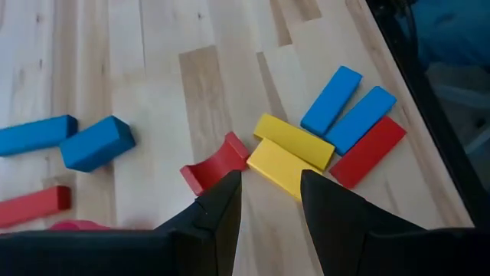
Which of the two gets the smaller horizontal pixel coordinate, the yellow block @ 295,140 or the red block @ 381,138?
the yellow block

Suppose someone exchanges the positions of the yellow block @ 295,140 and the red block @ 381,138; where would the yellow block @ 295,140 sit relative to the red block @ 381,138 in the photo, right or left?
right

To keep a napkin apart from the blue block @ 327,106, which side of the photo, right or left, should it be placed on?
left

